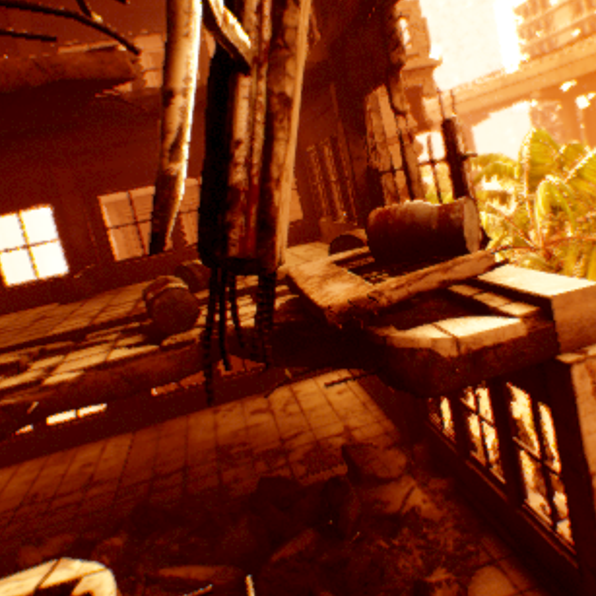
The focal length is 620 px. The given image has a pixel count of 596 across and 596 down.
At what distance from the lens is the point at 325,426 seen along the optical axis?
11.3 m

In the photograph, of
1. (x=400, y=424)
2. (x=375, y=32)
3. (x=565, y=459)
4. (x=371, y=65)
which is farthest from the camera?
(x=400, y=424)

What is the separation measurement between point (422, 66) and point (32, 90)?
23.7 meters

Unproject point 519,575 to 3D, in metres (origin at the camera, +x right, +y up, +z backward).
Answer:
(2.26, -2.78, -6.19)

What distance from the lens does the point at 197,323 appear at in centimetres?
761

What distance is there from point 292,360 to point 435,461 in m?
3.86

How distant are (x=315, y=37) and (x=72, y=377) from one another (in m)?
6.95

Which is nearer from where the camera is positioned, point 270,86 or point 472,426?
point 270,86

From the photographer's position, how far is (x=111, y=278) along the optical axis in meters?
13.5

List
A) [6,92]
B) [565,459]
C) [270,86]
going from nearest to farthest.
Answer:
[270,86] → [565,459] → [6,92]

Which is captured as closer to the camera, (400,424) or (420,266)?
(420,266)

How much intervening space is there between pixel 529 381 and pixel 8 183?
437 inches

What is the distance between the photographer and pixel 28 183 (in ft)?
42.3

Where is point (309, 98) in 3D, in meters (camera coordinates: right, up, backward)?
(0.24, 3.23, -9.83)

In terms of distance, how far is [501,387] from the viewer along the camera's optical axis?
625cm

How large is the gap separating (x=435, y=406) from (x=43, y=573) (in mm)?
6665

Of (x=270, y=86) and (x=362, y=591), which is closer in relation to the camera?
(x=270, y=86)

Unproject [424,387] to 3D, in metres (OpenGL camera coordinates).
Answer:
(0.94, -0.63, -4.45)

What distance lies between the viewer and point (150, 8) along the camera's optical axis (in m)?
12.8

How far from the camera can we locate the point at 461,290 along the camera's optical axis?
573 cm

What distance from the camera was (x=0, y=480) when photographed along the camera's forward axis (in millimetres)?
12868

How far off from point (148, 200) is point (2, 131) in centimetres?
1875

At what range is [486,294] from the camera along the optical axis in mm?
5370
